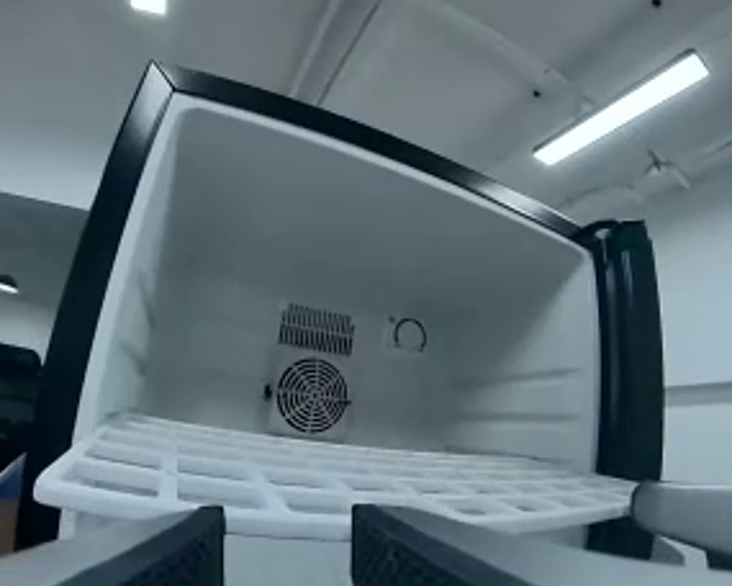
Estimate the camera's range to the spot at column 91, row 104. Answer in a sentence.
The spot at column 91, row 104 sits 7.2 ft from the camera.
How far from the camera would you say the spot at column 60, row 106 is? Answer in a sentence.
From the viewpoint of this photo, the spot at column 60, row 106 is 7.0 ft away.
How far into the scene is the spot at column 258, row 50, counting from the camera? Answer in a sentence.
Looking through the camera, the spot at column 258, row 50 is about 7.2 ft away.
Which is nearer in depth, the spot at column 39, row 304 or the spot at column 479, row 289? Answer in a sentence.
Comparing how far the spot at column 39, row 304 and the spot at column 479, row 289 are from the camera, the nearer is the spot at column 479, row 289.
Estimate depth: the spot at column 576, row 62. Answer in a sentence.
The camera sees the spot at column 576, row 62 at a depth of 7.3 ft.
